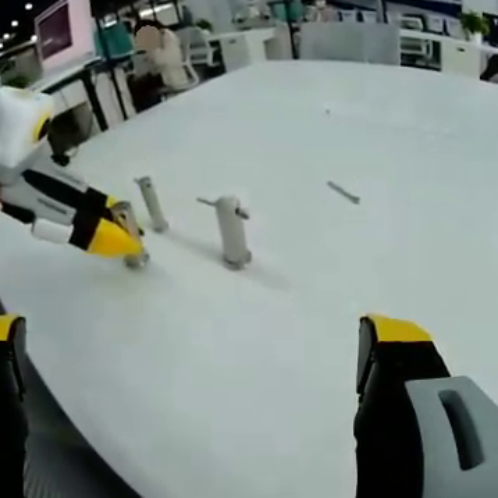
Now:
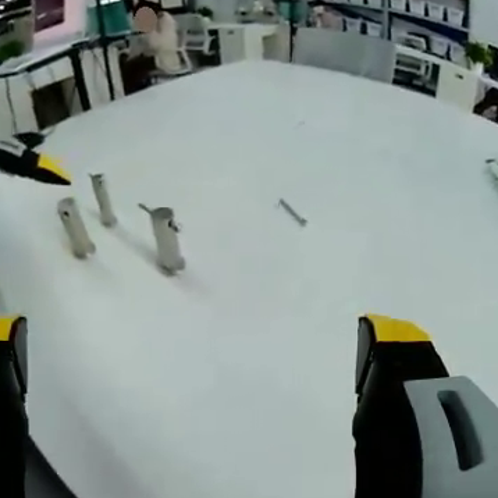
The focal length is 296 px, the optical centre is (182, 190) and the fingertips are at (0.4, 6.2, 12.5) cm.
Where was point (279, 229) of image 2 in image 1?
[335, 210]
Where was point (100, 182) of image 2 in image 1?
[148, 185]
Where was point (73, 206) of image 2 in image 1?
[128, 209]
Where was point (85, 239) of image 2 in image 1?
[139, 246]
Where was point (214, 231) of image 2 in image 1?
[273, 220]
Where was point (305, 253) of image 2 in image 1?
[362, 231]
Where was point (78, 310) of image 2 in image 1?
[142, 319]
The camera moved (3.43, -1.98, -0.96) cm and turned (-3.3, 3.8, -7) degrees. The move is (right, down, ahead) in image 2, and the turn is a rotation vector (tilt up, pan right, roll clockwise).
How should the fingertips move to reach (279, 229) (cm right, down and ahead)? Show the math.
In image 1: (335, 210)
Lens distortion: too large to triangulate
Estimated depth ≈ 29.8 cm
Right of the camera ≈ 10.2 cm
Down from the camera ≈ 4.1 cm
Offset = (right, down, depth) - fingertips = (10.2, 4.1, 29.8) - (0.4, 6.2, 12.5) = (9.8, -2.1, 17.3) cm
Between the fingers? no
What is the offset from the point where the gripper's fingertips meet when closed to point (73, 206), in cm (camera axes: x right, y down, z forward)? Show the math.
In image 1: (128, 209)
Lens distortion: too large to triangulate
Estimated depth ≈ 26.1 cm
Right of the camera ≈ -10.2 cm
Down from the camera ≈ 1.5 cm
Offset = (right, down, depth) - fingertips = (-10.2, 1.5, 26.1) - (0.4, 6.2, 12.5) = (-10.6, -4.7, 13.6) cm
Between the fingers? no
